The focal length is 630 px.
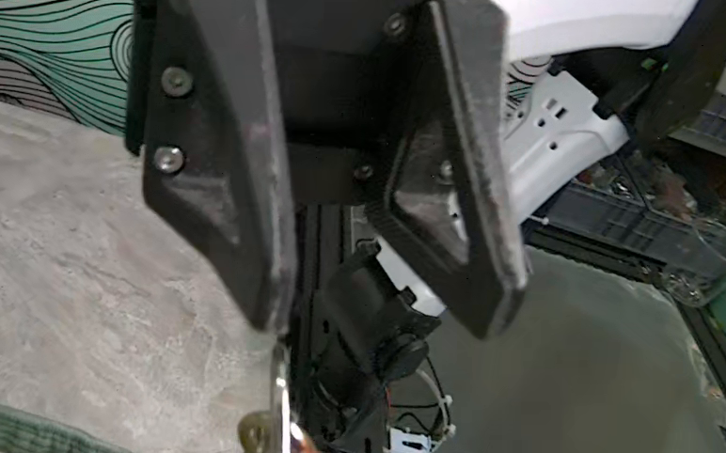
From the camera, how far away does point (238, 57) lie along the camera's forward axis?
5.04 inches

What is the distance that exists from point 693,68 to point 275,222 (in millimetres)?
405

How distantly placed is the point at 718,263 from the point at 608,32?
2.150 ft

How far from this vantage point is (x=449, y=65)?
14.7 centimetres

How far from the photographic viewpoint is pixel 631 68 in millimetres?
439

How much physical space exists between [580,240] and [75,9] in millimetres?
764

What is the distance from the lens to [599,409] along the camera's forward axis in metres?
0.754

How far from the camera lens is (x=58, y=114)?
779mm

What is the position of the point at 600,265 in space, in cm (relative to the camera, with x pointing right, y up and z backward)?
(32.7, -4.5, -96.3)

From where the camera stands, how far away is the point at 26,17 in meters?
0.690

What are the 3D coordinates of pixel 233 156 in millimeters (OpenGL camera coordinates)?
(-26, 13, -123)

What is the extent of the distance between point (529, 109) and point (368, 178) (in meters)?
0.313

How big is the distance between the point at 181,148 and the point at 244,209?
0.043 meters

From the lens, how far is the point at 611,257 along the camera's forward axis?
993 millimetres

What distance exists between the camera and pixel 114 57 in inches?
28.83

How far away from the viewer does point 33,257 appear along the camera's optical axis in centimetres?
57.0

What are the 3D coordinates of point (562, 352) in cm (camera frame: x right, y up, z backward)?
(22.2, -13.1, -78.9)

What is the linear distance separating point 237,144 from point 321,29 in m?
0.051
